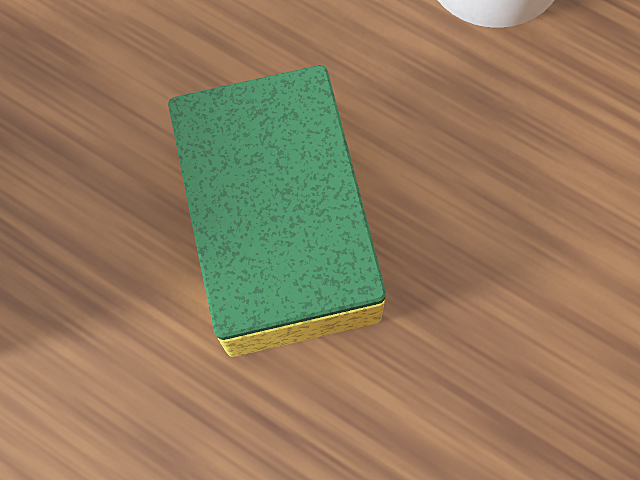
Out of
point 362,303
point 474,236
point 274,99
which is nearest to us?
point 362,303

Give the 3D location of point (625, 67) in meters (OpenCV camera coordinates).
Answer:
(0.124, -0.070, 0.379)

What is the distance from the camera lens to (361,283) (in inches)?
12.40

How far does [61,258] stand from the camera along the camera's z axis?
36.0 centimetres

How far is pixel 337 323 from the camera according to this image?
1.088ft

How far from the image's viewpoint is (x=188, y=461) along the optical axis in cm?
33.5

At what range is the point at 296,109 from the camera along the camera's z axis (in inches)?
13.20

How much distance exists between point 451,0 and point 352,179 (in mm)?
101

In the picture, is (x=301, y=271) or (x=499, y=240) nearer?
(x=301, y=271)

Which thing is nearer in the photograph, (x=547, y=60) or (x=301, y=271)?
(x=301, y=271)

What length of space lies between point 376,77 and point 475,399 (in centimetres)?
13.5

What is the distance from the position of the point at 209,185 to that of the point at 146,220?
4.8cm

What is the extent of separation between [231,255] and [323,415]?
69 millimetres

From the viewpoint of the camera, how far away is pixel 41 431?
339 mm

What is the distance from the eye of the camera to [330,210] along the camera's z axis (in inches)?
12.73

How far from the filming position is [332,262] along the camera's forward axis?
1.042 ft

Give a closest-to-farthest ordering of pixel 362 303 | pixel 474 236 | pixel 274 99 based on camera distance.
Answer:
1. pixel 362 303
2. pixel 274 99
3. pixel 474 236

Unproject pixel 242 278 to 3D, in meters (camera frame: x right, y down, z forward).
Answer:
(-0.026, 0.013, 0.317)

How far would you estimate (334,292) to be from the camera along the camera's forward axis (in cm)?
31.4

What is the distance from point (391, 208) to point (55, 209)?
132 mm

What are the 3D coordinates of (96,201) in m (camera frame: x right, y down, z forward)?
(-0.088, -0.015, 0.366)

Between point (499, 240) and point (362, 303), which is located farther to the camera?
point (499, 240)

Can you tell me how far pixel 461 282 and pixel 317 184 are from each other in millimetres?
70
